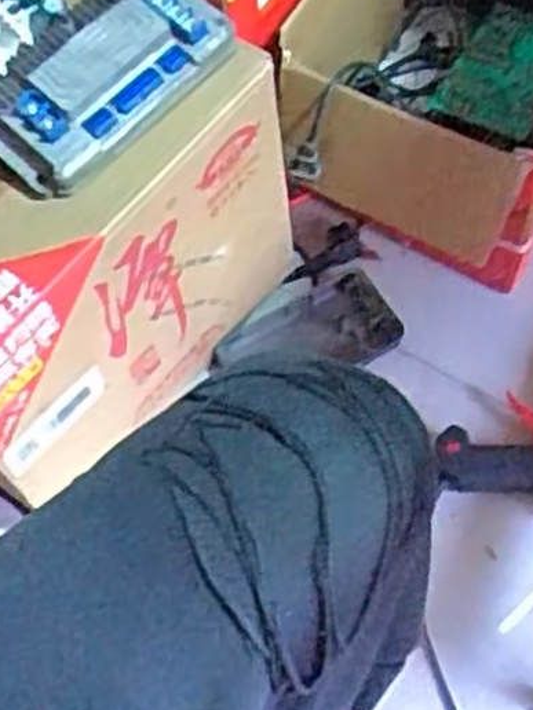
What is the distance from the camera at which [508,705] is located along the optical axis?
30.72 inches

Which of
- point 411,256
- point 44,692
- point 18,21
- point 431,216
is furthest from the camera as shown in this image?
point 411,256

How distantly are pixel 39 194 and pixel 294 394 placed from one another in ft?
1.11

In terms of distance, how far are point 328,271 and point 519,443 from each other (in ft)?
0.76

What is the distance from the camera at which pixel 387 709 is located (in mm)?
789

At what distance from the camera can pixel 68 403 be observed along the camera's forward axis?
753 millimetres

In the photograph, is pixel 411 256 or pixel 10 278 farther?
pixel 411 256

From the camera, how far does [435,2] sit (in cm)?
99.8

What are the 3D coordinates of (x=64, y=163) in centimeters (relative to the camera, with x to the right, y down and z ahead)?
(-12.8, -12.2, 66.3)

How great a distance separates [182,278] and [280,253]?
136 mm

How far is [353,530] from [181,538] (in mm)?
64

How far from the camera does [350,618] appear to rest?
15.58 inches

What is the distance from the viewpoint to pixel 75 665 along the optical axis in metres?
0.38

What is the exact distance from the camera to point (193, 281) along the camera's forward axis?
0.80 metres

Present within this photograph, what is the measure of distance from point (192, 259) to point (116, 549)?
0.41 meters

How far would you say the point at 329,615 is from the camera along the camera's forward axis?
1.265ft

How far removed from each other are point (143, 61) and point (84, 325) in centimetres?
18.0

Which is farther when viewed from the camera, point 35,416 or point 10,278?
point 35,416

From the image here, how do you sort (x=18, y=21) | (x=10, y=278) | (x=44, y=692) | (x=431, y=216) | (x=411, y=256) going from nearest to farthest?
(x=44, y=692)
(x=10, y=278)
(x=18, y=21)
(x=431, y=216)
(x=411, y=256)

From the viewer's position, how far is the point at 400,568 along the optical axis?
1.339 feet

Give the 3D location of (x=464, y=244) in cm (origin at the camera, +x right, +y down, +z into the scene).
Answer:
(16.2, -9.1, 84.6)

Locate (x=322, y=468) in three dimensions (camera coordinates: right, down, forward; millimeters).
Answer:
(22, 43, 399)

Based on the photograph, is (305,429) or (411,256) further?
(411,256)
